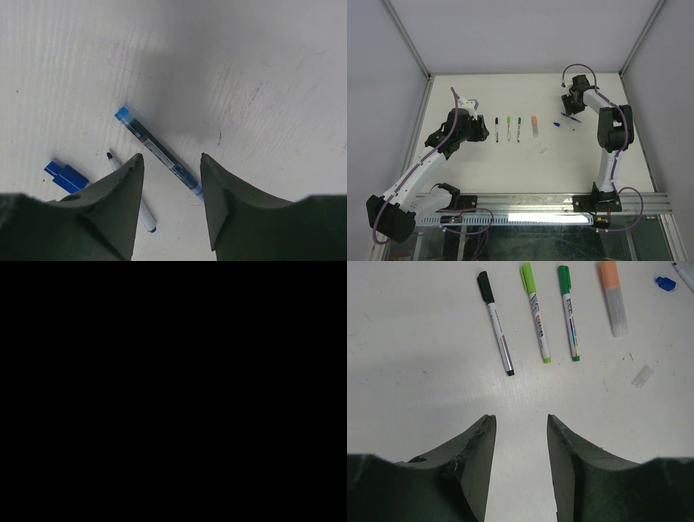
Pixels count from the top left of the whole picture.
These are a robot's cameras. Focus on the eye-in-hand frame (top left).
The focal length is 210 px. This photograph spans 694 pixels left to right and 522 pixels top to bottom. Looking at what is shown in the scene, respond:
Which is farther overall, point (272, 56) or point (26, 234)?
point (272, 56)

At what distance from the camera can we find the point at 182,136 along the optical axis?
0.162 metres

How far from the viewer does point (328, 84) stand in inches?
5.76

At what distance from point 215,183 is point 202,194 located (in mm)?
90

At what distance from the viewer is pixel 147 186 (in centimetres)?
18.2

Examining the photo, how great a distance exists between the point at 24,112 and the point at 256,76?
169mm

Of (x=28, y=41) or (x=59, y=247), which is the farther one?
(x=28, y=41)

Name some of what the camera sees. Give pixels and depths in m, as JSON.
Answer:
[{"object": "loose blue cap", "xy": [67, 175], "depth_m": 0.167}, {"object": "uncapped white marker", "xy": [147, 218], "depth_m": 0.192}, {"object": "slim blue ballpoint", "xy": [158, 151], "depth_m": 0.162}]

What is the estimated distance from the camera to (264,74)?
143 mm

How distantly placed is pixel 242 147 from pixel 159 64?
0.294 feet

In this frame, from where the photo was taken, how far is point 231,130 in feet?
0.526

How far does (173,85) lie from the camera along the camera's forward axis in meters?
0.147

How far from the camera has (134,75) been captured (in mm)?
143

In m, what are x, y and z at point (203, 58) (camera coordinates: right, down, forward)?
(0.019, -0.048, 0.139)

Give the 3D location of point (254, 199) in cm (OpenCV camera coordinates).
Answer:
(2.7, 2.2, 7.0)

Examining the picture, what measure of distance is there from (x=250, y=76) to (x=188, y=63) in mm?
43

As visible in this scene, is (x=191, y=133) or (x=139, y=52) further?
(x=191, y=133)

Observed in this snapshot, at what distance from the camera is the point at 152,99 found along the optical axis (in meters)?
0.150
